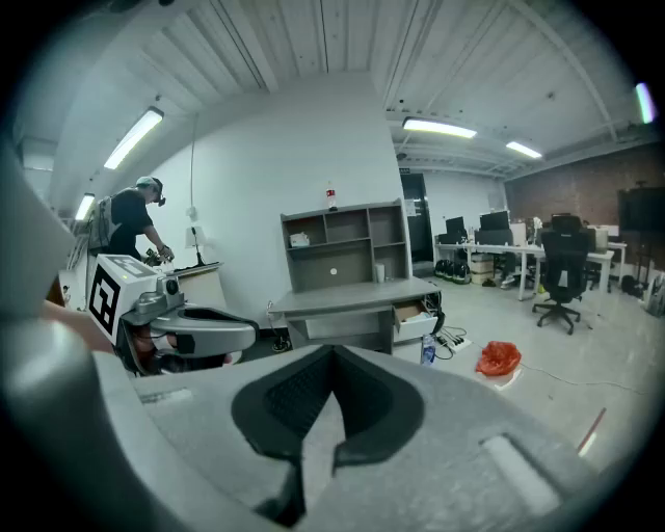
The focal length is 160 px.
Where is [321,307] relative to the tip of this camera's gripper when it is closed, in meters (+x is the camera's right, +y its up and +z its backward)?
(-0.063, -0.163, -0.729)

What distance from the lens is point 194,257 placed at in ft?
3.799

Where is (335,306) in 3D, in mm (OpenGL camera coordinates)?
(3, -208, -828)

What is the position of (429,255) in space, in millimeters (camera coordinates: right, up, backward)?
(2543, 333, -3806)

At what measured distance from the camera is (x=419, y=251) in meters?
3.813

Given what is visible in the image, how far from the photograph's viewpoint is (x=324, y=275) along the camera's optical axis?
126.0 cm

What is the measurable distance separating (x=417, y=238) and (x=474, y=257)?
1.546 meters

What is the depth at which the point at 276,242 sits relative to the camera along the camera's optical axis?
1.218 meters

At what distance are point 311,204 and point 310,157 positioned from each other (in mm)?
411

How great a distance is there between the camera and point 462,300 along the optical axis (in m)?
1.968

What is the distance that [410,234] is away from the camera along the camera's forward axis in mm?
3782

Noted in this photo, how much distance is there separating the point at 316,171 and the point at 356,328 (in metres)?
1.338

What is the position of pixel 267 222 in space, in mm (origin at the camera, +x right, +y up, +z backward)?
(-550, 367, -1202)

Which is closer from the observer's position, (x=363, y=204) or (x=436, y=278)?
(x=363, y=204)

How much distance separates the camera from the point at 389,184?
1.140 metres

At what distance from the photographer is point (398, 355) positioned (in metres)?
0.926

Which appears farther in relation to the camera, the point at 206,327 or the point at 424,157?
the point at 424,157

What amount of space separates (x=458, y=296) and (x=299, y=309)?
256.3 centimetres

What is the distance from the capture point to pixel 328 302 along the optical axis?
87.8 cm

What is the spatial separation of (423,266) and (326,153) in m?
3.713

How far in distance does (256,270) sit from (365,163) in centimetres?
127.1

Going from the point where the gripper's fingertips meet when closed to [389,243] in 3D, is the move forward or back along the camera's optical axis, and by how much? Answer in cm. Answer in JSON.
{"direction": "forward", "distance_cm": 100.0}

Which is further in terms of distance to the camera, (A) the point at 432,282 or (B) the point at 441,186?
(B) the point at 441,186

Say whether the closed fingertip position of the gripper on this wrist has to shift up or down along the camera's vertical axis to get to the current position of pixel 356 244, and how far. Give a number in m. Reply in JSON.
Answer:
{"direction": "up", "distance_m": 0.234}

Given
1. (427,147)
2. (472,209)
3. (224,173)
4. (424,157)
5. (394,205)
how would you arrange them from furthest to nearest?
1. (472,209)
2. (424,157)
3. (427,147)
4. (224,173)
5. (394,205)

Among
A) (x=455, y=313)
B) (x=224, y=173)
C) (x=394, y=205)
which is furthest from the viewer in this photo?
(x=455, y=313)

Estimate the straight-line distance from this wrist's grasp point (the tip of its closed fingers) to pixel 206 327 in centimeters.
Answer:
11.2
